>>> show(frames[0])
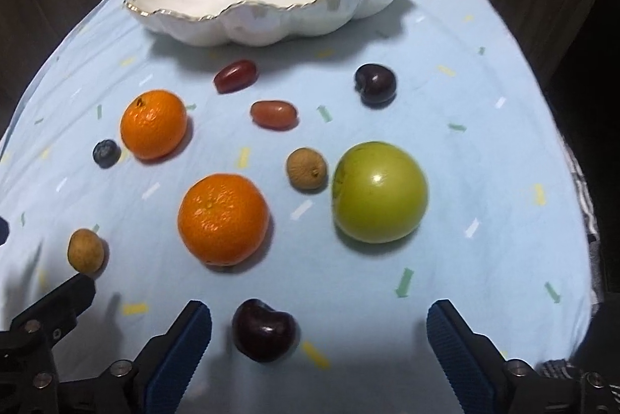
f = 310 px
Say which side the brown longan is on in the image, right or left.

left

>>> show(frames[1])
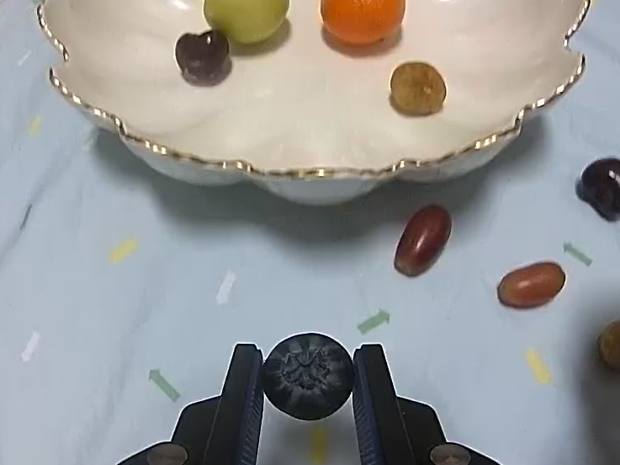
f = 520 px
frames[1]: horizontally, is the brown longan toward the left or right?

right

